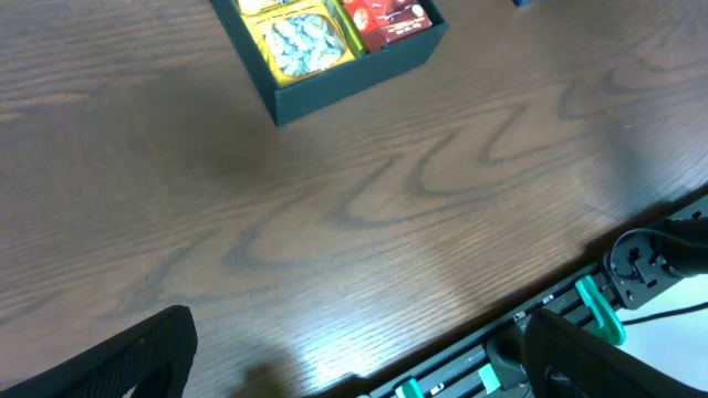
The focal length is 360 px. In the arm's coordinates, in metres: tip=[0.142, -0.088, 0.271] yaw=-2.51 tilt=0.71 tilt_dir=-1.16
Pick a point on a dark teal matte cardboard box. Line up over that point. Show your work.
Dark teal matte cardboard box: at (295, 100)
Spot straight below the gripper: (302, 296)
Offset right in the image ~ -0.018 m
Offset up in the image ~ 0.192 m
Image right, in the arm's axes = (cos(yaw), sin(yaw)) = (cos(-2.51), sin(-2.51)) = (-0.807, -0.590)
Image up, in the arm's axes = (-sin(yaw), cos(yaw)) = (0.590, -0.807)
Move = offset right * image right + offset up * image up = -0.018 * (-0.807, -0.590) + 0.192 * (0.590, -0.807) = (0.128, -0.144) m
Target = tip + move = (0.142, -0.088) + (0.128, -0.144) = (0.270, -0.232) m
Length of the move = sqrt(0.128**2 + (-0.144)**2) = 0.193 m
Already lined up (within 0.02 m)? 0.193 >= 0.02, so no
